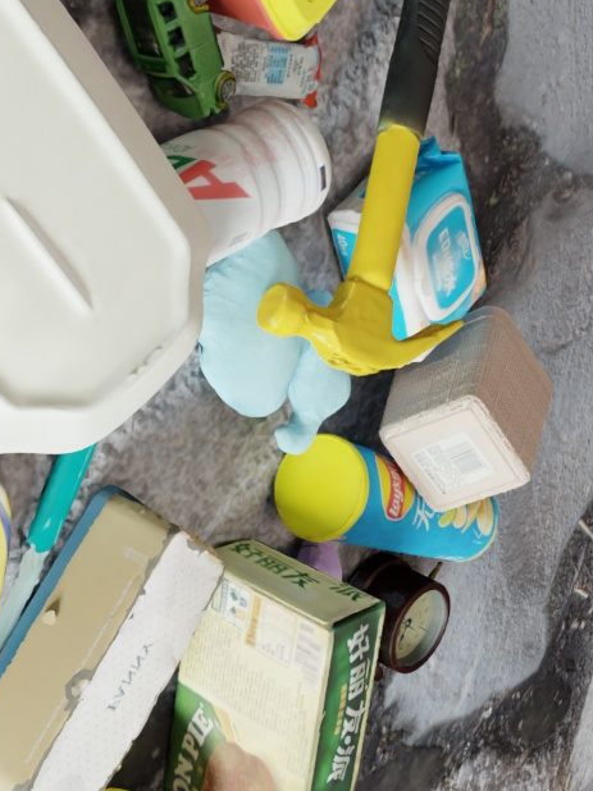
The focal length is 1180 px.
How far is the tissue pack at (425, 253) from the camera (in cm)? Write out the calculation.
Edge pixels: (422, 139), (480, 297)
Physical size across the line of sight ≈ 11.4 cm
Apparent size = √((480 − 422)² + (297 − 139)²) = 168 px
Depth = focal length × physical size ÷ apparent size = 1180 × 11.4 ÷ 168 = 80.1 cm
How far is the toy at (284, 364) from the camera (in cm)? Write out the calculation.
Edge pixels: (221, 259), (309, 447)
Physical size across the line of sight ≈ 12.5 cm
Apparent size = √((309 − 221)² + (447 − 259)²) = 208 px
Depth = focal length × physical size ÷ apparent size = 1180 × 12.5 ÷ 208 = 70.9 cm
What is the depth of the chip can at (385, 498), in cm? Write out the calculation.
Edge pixels: (276, 470), (483, 552)
Physical size across the line of sight ≈ 16.2 cm
Apparent size = √((483 − 276)² + (552 − 470)²) = 223 px
Depth = focal length × physical size ÷ apparent size = 1180 × 16.2 ÷ 223 = 85.7 cm
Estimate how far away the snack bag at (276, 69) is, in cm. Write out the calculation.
Edge pixels: (224, 66), (322, 66)
Physical size across the line of sight ≈ 5.6 cm
Apparent size = 322 − 224 = 98 px
Depth = focal length × physical size ÷ apparent size = 1180 × 5.6 ÷ 98 = 67.4 cm
